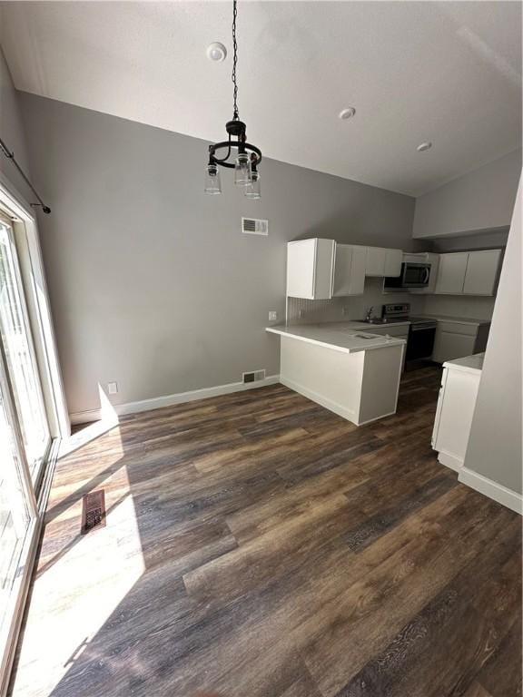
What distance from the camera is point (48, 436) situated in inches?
102

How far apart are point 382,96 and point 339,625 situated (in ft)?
12.5

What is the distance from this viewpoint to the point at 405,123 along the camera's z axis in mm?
2924

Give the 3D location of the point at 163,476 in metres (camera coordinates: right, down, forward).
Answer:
(-0.76, 0.99, 2.18)

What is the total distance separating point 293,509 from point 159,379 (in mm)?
2075

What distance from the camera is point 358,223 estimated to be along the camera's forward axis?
168 inches

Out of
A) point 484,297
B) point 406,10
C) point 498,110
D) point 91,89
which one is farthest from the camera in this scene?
point 484,297

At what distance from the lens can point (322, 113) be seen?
267 centimetres

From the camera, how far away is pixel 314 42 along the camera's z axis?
1990 mm

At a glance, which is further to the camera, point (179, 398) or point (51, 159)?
point (179, 398)

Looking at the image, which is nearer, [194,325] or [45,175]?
[45,175]

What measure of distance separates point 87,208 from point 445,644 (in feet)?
12.3

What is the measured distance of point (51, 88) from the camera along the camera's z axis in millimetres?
2211

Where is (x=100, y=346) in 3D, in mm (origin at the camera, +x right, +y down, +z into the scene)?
(-1636, -23, 2848)

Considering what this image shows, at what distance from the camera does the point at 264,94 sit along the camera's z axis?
238cm

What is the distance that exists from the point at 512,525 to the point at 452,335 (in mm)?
3567

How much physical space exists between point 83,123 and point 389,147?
3.21m

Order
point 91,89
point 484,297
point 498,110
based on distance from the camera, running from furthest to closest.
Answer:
point 484,297 > point 498,110 > point 91,89

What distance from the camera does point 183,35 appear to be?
1872 mm

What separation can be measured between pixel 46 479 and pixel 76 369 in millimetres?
1048

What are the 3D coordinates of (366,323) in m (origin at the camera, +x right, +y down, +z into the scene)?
(1.63, -0.39, 4.37)

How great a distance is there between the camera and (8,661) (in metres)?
1.10

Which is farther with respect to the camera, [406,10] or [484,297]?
[484,297]
